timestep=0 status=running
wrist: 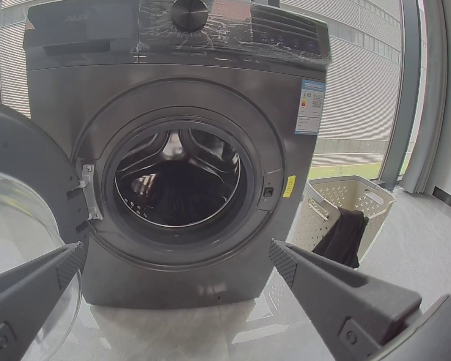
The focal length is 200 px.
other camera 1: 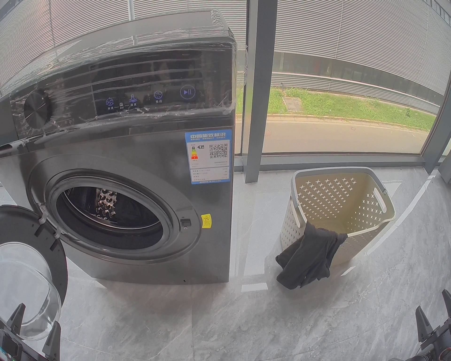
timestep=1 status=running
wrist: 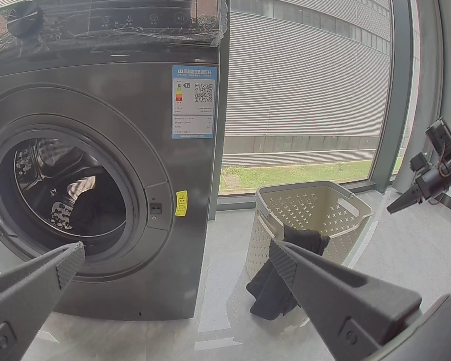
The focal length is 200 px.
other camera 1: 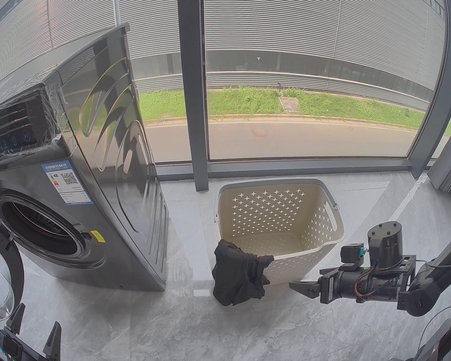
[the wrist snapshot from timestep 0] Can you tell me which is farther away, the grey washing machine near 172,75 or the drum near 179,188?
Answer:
The drum
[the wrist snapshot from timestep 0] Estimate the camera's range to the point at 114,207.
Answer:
37.0 cm
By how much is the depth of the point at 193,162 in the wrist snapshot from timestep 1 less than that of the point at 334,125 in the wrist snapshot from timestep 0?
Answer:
93.8 cm
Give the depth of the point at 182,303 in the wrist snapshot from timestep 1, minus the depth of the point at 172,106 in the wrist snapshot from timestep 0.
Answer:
21.0 cm
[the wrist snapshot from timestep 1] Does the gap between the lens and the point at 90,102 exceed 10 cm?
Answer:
Yes
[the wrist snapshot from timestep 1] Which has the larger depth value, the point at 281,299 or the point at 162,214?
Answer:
The point at 281,299
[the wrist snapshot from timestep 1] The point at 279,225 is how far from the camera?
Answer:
54.9 cm
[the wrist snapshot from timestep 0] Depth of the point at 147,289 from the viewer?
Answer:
51.3 cm
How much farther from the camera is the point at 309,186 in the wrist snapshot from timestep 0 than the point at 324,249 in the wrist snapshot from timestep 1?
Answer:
19.9 cm
